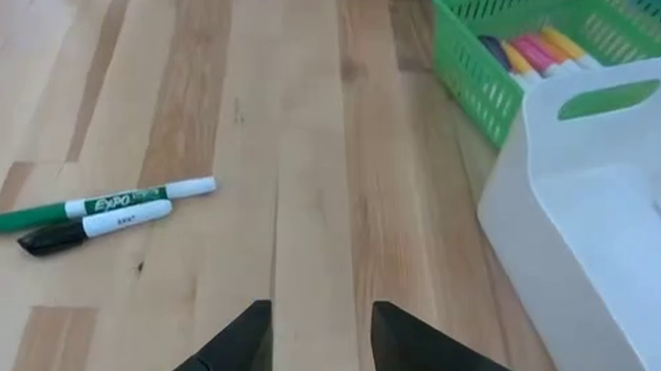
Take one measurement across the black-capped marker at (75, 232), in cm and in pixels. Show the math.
Physical size ≈ 8.4 cm
Opposite edges: (23, 246), (171, 209)
Size in pixels = √((171 − 23)² + (246 − 209)²) = 153 px
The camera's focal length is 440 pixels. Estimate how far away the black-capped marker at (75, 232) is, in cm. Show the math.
Depth = focal length × physical size / size in pixels = 440 × 8.4 / 153 = 24.2 cm
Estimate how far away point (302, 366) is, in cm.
22.0
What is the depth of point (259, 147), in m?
0.290
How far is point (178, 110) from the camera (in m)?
0.307
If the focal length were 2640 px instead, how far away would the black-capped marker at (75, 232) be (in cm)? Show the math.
Depth = focal length × physical size / size in pixels = 2640 × 8.4 / 153 = 144.9 cm
